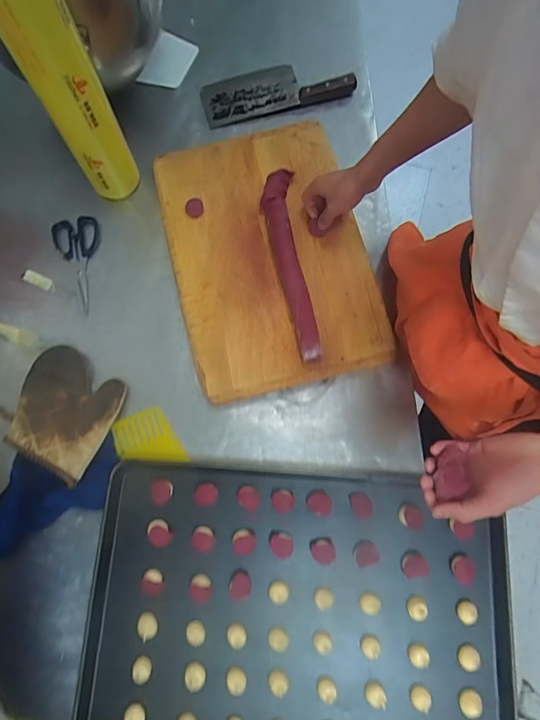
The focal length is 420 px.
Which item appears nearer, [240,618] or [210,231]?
[240,618]

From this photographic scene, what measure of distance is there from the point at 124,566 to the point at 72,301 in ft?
1.466

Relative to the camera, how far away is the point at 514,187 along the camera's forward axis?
337mm

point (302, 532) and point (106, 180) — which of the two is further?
point (106, 180)

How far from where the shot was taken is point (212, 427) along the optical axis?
2.254 ft

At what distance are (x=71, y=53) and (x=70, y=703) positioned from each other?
886 mm

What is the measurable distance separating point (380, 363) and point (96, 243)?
0.553 metres

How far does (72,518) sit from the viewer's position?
65.5cm

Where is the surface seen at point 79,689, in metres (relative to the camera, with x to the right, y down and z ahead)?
(-0.271, 0.468, 0.584)

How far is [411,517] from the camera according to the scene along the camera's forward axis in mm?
647

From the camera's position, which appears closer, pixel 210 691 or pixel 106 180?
pixel 210 691

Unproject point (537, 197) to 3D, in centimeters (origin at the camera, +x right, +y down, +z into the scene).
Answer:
(20.7, -12.5, 33.2)

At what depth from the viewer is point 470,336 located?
53.7 cm

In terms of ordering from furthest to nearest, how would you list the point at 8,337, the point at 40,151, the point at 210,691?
1. the point at 40,151
2. the point at 8,337
3. the point at 210,691

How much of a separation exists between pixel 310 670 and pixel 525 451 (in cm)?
44.0

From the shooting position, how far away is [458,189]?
1718 millimetres

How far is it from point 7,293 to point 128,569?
20.13 inches

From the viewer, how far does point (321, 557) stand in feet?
2.069

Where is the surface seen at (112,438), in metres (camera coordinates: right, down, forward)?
(-0.254, 0.127, 0.674)

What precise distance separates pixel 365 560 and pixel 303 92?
84.7 centimetres

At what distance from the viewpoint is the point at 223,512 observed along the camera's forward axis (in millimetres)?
644

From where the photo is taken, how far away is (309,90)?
2.681ft

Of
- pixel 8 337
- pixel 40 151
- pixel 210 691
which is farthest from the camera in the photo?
pixel 40 151
